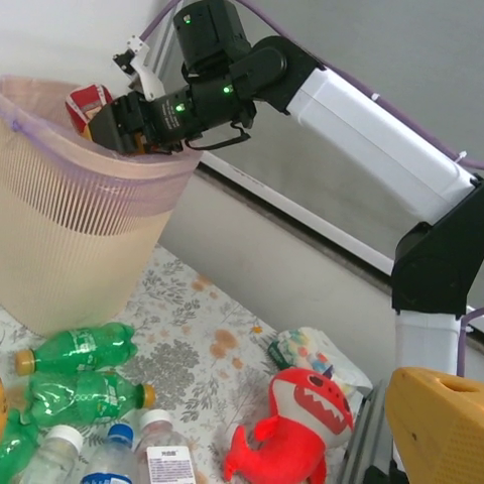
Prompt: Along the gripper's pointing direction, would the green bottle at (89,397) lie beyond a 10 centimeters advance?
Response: Yes.

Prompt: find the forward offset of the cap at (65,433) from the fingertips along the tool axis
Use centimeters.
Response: 21.8

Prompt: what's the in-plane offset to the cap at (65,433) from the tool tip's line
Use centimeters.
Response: 13.3 to the left and 28.7 down

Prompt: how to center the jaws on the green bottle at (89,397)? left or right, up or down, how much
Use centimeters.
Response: 11.8 to the left and 28.7 down

